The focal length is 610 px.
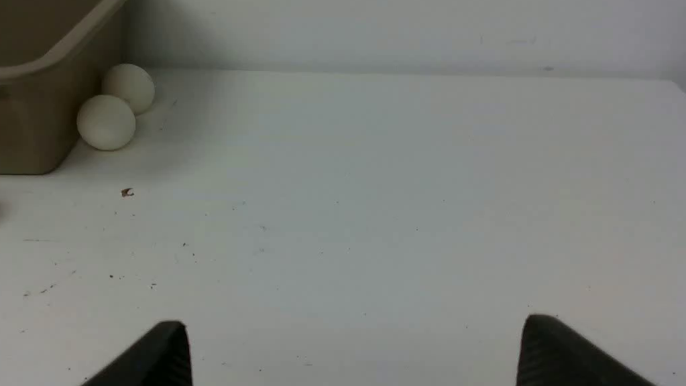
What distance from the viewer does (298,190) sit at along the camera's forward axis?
0.432m

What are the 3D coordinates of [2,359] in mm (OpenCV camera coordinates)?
(-171, 84, 303)

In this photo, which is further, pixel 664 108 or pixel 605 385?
pixel 664 108

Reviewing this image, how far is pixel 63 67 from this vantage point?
0.387m

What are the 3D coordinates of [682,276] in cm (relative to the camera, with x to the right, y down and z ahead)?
(20.3, 5.0, 36.7)

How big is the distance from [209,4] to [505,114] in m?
0.285

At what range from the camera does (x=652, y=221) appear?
16.20 inches

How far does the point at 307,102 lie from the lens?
0.548m

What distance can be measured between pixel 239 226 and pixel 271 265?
0.046m

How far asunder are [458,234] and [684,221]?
0.511ft

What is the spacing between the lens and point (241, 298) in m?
0.340

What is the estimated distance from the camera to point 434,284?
0.353 metres

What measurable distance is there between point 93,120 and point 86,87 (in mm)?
33

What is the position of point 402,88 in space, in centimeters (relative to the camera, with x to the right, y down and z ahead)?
(5.5, -9.8, 57.5)

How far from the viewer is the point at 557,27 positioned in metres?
0.565

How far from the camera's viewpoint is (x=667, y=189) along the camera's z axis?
44.6 centimetres

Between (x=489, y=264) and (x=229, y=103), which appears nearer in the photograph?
(x=489, y=264)

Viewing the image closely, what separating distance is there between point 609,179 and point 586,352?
0.390 m

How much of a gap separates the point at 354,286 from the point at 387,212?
78 mm

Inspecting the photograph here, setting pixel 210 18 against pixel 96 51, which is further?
pixel 210 18

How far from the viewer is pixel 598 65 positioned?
1.922 ft

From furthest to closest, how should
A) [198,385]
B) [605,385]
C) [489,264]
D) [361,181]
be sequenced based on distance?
1. [361,181]
2. [489,264]
3. [198,385]
4. [605,385]

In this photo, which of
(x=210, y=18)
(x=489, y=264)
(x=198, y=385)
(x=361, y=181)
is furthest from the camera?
(x=210, y=18)
